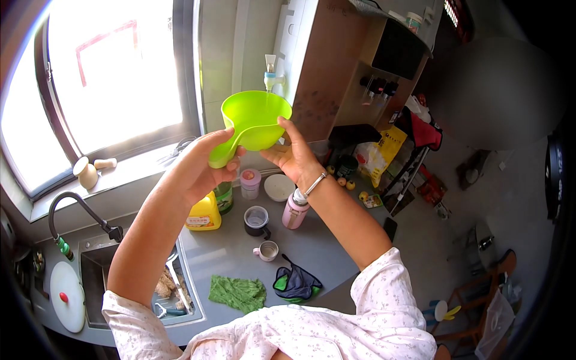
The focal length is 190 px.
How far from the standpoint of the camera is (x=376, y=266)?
0.260 meters

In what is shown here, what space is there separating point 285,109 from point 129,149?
72.0cm

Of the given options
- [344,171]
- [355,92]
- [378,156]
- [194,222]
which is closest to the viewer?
[355,92]

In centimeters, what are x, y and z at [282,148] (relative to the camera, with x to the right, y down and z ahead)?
(0.6, -6.5, 42.7)

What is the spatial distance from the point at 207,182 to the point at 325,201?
0.203m

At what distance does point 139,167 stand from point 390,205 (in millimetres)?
2350

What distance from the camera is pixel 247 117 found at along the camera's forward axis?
0.431m

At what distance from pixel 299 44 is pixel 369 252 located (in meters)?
0.427

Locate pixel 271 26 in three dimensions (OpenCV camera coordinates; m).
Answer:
(-0.024, -0.424, 0.395)

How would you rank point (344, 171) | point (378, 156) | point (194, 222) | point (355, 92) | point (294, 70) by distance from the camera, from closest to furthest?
point (294, 70)
point (355, 92)
point (194, 222)
point (378, 156)
point (344, 171)

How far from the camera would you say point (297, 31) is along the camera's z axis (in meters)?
0.292

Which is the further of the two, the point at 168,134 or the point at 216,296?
the point at 168,134

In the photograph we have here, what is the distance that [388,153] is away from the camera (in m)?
0.792

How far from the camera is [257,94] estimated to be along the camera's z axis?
1.385 feet

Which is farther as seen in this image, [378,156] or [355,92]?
[378,156]

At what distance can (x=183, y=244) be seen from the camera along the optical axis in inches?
24.61

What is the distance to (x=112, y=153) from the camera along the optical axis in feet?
1.933

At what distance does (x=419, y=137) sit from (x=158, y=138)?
1.116m

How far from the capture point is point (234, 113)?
421 millimetres

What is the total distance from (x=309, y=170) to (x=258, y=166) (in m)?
0.556

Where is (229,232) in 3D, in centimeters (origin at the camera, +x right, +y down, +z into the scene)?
(-32.4, 35.7, 113.7)

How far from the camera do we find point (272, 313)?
33.2 centimetres

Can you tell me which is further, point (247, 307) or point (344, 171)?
point (344, 171)
